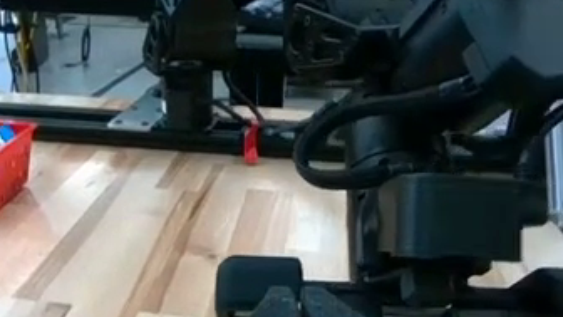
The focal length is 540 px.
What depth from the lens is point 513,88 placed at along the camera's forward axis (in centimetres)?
21.8

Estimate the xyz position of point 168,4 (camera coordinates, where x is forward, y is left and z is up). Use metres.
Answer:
(0.543, 0.112, 0.150)

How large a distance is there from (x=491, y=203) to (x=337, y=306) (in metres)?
0.134

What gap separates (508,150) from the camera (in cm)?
24.2

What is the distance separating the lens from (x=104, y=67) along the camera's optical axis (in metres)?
4.382

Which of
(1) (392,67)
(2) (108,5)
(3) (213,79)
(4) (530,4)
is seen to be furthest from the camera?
(2) (108,5)

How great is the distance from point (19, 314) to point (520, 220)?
29.0cm

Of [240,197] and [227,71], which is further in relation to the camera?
[227,71]

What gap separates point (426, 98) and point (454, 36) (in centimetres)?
2.8

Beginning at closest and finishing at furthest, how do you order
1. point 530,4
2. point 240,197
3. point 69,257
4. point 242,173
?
point 530,4 → point 69,257 → point 240,197 → point 242,173

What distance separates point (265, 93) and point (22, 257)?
22.07 inches

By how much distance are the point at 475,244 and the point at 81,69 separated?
448.7 centimetres

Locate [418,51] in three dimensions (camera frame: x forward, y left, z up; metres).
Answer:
(0.250, -0.060, 0.047)

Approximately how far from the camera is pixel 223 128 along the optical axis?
623 mm

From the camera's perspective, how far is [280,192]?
512 mm

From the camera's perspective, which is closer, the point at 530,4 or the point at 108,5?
the point at 530,4

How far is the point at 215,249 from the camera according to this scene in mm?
412

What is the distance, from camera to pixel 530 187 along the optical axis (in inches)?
8.26

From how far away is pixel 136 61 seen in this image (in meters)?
4.586

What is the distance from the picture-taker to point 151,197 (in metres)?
0.491

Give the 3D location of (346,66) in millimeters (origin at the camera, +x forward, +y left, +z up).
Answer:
(282, -32, 46)

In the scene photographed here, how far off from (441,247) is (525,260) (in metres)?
0.255

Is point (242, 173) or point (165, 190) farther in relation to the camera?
point (242, 173)
